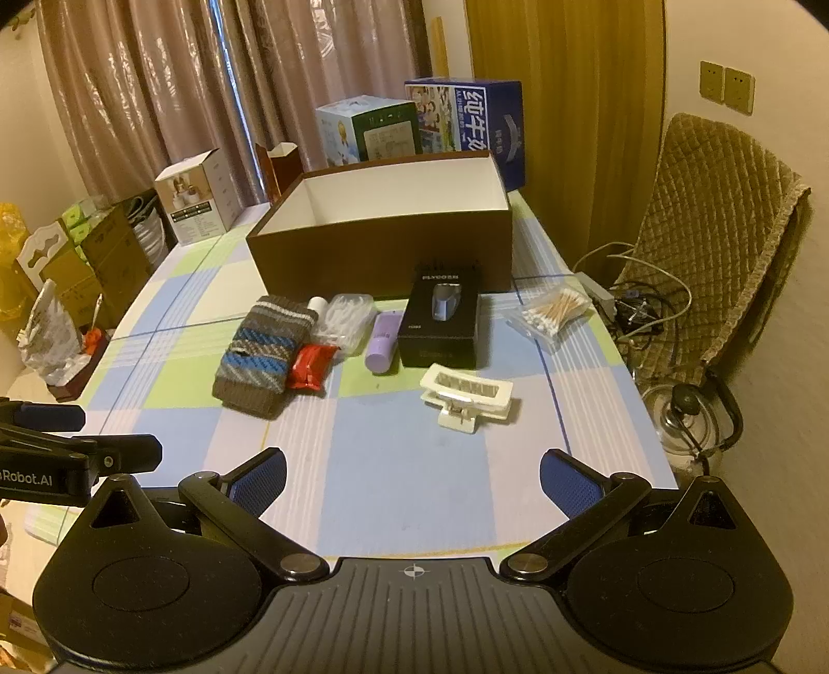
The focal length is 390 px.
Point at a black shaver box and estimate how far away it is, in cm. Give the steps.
Pixel: (439, 328)
Opposite edges: (403, 316), (477, 319)
Span in pixels = √((477 − 403)² + (319 − 316)²) = 74 px
Physical span ≈ 8.0 cm
Distance = focal length × physical span ÷ span in pixels = 390 × 8.0 ÷ 74 = 42.2 cm
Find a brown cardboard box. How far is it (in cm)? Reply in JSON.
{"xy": [358, 228], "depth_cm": 44.4}
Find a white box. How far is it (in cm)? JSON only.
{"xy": [197, 190], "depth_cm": 69.2}
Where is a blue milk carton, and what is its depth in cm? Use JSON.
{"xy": [459, 113], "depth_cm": 63.8}
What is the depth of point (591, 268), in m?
1.00
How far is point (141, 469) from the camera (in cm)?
15.0
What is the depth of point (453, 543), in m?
0.28
